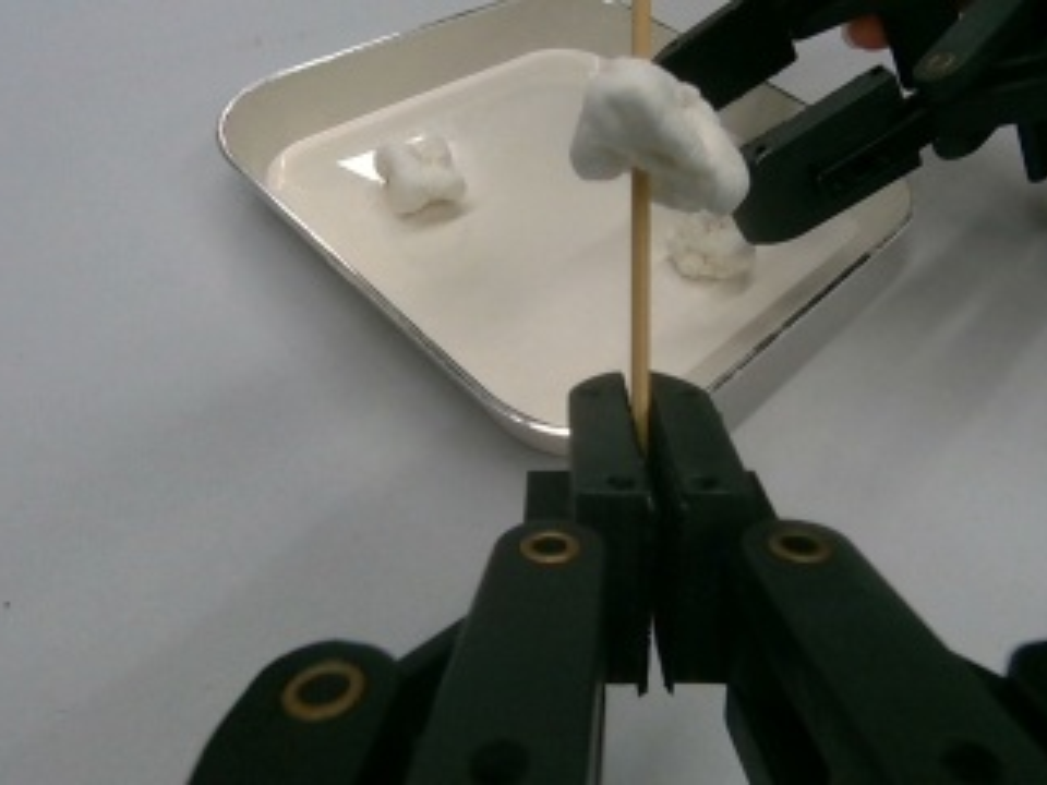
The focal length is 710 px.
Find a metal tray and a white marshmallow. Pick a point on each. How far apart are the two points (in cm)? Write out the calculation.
Metal tray: pixel (495, 273), depth: about 18.2 cm
White marshmallow: pixel (423, 181), depth: about 18.2 cm
Difference across the image: about 3.0 cm
Depth difference = 18.2 - 18.2 = 0.0 cm
Distance = sqrt(difference across the image^2 + depth difference^2) = sqrt(3.0^2 + 0.0^2) = 3.0 cm
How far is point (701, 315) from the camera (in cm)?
18.2
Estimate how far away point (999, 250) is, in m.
0.216
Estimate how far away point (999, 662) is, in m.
0.133
